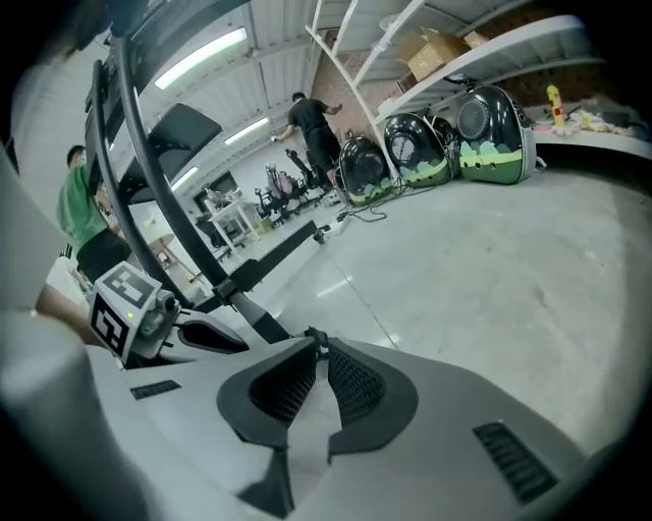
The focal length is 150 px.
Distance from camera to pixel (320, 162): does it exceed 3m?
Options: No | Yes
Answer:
No
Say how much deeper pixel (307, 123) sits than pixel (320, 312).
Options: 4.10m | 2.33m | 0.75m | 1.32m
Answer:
1.32m
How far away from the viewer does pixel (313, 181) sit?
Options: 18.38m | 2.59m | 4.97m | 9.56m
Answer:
2.59m
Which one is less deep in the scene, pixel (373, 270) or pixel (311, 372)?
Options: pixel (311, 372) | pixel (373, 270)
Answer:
pixel (311, 372)
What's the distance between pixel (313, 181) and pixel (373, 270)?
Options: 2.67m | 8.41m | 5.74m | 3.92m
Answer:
2.67m
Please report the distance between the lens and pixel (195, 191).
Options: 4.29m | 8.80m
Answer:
4.29m
